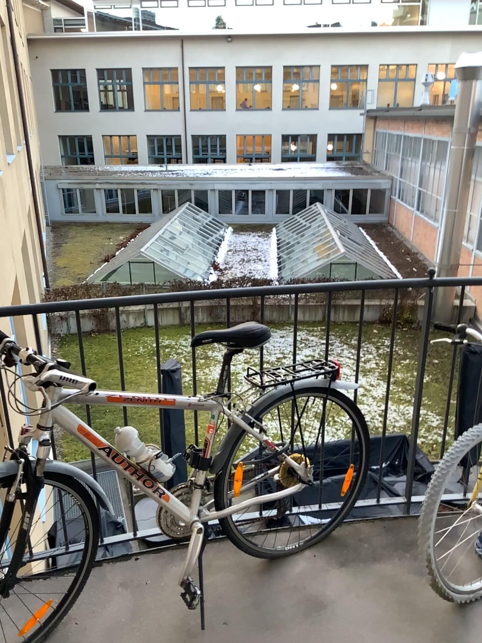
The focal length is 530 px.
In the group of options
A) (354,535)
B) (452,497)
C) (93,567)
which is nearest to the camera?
(452,497)

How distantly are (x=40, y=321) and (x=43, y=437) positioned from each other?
34cm

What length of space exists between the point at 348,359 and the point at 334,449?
0.39 meters

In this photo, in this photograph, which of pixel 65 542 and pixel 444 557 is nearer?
pixel 65 542

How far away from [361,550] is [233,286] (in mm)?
1135

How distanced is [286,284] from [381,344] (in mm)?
461

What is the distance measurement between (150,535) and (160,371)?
76 centimetres

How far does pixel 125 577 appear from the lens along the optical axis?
192 centimetres

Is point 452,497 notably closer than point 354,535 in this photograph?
Yes

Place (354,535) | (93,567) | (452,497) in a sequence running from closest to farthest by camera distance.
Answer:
(452,497) < (93,567) < (354,535)

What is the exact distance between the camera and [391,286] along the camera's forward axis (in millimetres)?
1961

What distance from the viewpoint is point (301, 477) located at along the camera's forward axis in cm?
205

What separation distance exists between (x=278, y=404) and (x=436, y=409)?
735 millimetres

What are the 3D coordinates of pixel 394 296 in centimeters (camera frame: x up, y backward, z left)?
(7, -199, -58)

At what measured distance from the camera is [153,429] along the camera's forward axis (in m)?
1.72

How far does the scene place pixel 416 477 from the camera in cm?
225

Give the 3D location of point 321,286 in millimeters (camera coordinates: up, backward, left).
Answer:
(101, -1905, -291)

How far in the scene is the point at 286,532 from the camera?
2.12 metres

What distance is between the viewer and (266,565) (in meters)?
1.98

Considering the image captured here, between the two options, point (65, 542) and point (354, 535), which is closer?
point (65, 542)

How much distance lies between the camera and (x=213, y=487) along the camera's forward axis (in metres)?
1.87

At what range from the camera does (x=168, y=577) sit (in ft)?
6.34

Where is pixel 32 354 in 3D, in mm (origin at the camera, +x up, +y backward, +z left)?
(-112, -1507, 587)
